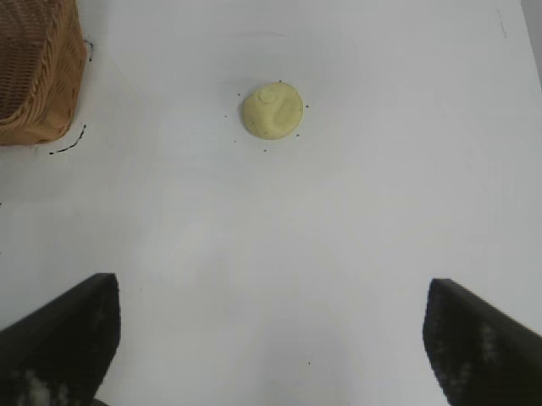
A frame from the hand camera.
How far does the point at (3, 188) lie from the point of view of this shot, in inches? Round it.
16 inches, roughly.
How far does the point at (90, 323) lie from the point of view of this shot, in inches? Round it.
4 inches, roughly.
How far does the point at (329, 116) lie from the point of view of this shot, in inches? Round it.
16 inches, roughly.
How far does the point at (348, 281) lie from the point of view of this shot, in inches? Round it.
15 inches, roughly.
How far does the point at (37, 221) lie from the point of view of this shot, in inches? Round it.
16 inches, roughly.
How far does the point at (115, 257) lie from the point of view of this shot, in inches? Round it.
15 inches, roughly.
